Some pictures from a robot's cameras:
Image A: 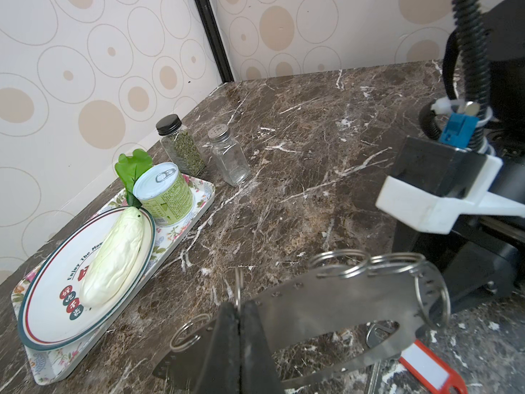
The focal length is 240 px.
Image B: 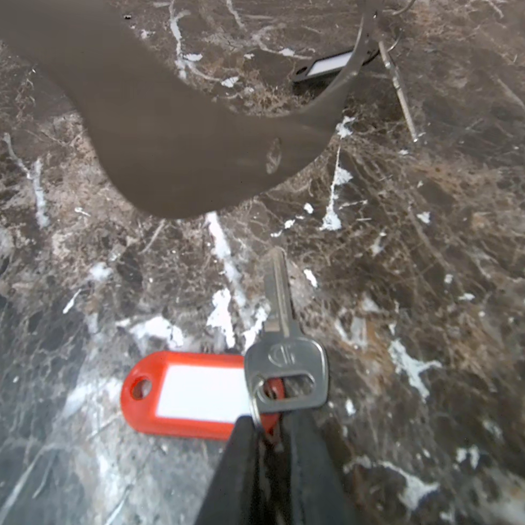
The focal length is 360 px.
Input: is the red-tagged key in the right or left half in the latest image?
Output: left
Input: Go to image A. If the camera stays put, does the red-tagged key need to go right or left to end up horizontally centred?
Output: left
